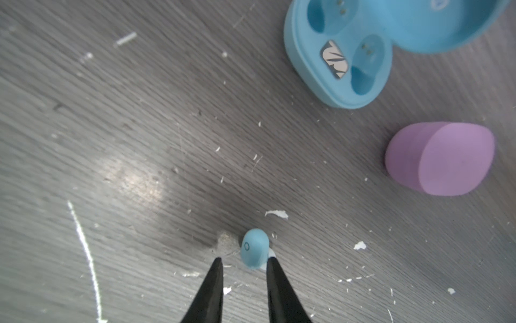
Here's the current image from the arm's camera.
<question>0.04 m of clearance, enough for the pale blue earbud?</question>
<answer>yes</answer>
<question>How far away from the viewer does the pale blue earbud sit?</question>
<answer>0.101 m</answer>
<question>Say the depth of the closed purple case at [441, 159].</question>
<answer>0.101 m</answer>
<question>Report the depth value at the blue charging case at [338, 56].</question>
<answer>0.083 m</answer>
